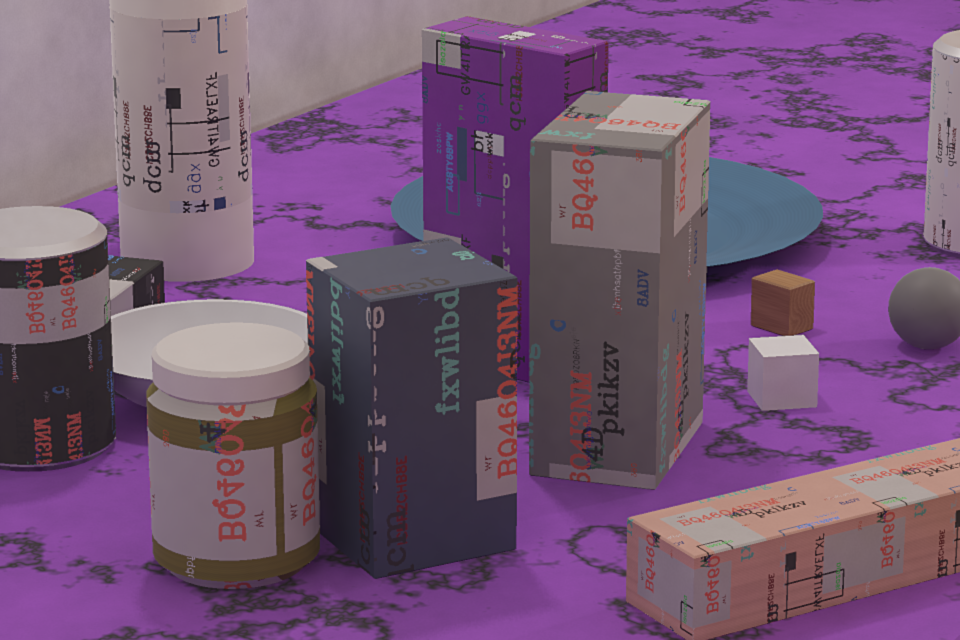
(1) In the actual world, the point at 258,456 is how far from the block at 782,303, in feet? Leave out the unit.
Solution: 1.4
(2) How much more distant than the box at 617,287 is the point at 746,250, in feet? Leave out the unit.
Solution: 1.1
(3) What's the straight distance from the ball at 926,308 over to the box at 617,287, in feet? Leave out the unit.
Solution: 0.8
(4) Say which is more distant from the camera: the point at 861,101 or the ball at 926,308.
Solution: point at 861,101
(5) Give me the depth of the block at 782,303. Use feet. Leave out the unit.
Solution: 5.1
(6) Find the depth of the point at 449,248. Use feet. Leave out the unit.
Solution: 4.2
